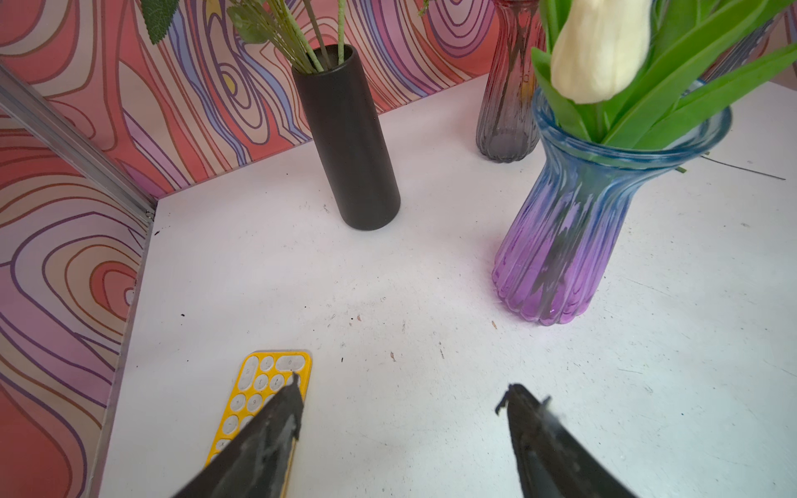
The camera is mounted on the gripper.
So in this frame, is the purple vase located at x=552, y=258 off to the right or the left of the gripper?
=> Right
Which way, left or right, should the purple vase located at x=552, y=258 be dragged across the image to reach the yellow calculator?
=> Left
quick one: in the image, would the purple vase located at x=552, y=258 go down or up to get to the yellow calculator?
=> Down
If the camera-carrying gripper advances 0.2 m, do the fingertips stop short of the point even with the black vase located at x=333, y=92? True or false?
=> True
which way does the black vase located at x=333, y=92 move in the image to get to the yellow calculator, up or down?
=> Down
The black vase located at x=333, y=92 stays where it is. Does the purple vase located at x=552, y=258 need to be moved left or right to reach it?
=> Left
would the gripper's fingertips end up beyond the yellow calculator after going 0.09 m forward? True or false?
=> False
